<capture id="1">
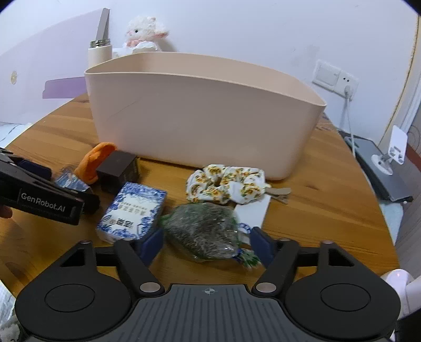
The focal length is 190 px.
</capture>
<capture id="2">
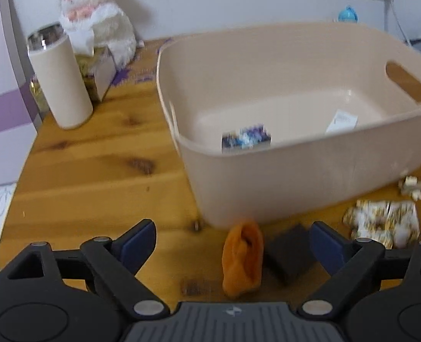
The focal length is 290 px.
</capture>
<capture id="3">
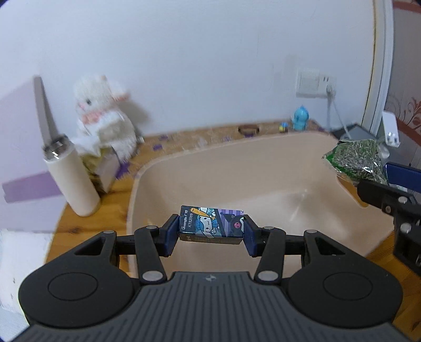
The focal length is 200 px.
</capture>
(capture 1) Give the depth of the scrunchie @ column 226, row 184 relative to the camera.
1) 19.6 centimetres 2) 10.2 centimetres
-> 1)
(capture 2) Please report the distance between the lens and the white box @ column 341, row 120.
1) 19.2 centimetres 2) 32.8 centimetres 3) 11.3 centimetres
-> 2)
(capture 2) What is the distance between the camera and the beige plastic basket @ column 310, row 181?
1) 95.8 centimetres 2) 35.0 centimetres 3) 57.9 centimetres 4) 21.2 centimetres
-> 4)
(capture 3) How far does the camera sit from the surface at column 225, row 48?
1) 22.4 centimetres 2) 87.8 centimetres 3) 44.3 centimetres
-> 3)
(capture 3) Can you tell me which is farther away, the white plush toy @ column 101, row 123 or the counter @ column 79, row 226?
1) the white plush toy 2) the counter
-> 1)
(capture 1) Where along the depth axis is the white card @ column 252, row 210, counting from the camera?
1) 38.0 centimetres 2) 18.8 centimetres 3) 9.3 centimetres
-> 2)
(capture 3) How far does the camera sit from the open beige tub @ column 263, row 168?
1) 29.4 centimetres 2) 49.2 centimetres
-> 1)
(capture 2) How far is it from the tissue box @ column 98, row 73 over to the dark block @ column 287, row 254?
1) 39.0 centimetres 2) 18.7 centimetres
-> 1)
